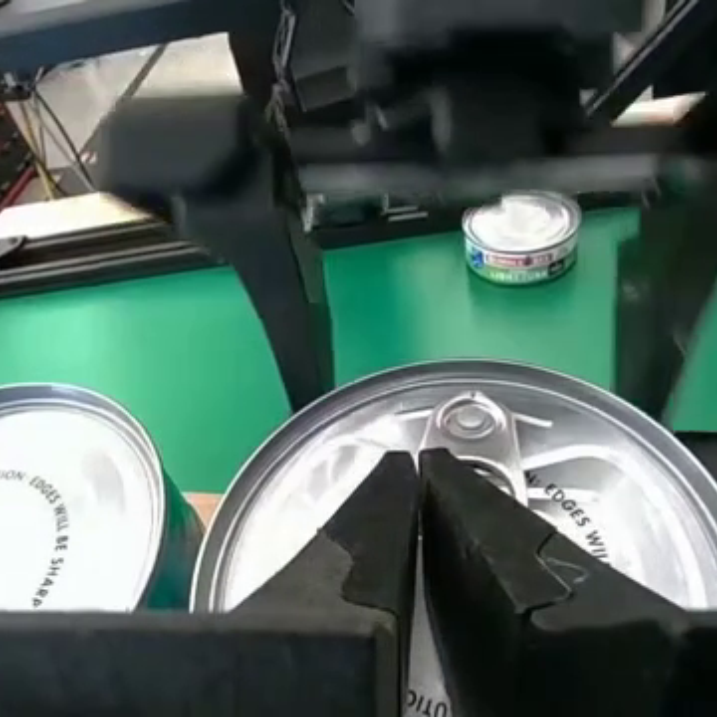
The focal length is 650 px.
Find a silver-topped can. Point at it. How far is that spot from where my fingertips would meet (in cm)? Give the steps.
Where the fingertips would meet: at (420, 478), depth: about 11.0 cm
Silver-topped can: at (506, 247), depth: about 36.2 cm
Ahead = object depth - fingertip depth = 36.2 - 11.0 = 25.2 cm
Right of the fingertips: about 7.2 cm
Down from the fingertips: about -8.5 cm
Distance = sqrt(ahead^2 + right^2 + down^2) = sqrt(25.2^2 + 7.2^2 + (-8.5)^2) = 27.6 cm
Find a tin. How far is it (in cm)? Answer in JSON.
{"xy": [574, 449], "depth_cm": 11.7}
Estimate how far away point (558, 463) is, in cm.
11.6
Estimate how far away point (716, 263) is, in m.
0.129
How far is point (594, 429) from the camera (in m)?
0.119
